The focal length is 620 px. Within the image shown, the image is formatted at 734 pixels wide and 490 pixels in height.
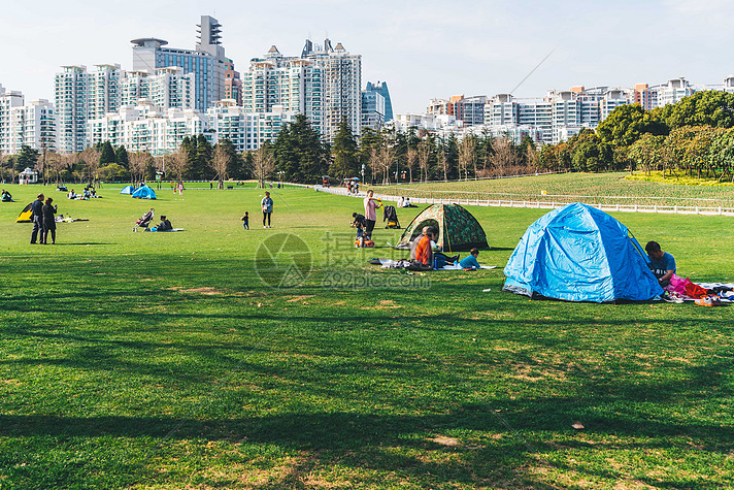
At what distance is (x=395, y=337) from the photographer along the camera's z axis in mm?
9029

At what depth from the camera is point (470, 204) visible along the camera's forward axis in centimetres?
5160

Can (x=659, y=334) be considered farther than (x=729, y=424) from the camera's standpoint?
Yes

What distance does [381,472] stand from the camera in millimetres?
4861

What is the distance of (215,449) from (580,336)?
6.09 meters

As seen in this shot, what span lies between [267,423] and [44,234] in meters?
19.9

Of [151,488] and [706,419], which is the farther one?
[706,419]

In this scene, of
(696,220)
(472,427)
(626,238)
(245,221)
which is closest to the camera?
(472,427)

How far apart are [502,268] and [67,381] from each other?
12.0m

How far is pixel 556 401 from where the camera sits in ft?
21.4

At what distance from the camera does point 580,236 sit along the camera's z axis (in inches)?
481

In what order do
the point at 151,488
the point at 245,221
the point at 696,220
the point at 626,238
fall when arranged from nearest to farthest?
the point at 151,488 → the point at 626,238 → the point at 245,221 → the point at 696,220

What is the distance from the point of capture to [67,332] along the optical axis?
28.9 feet

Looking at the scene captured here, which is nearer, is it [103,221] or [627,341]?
[627,341]

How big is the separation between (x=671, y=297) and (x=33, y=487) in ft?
36.8

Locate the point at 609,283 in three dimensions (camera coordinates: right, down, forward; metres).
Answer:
(4.55, 0.72, 11.74)

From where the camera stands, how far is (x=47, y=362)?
7.38 meters

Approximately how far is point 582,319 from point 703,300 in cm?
282

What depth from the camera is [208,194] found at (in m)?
74.1

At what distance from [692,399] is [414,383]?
9.66 feet

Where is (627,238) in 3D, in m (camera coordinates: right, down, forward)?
(5.03, -0.11, 12.13)

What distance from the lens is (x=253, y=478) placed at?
4751 mm

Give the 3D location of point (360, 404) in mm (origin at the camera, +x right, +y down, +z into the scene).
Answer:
(-70, 1637, 6266)
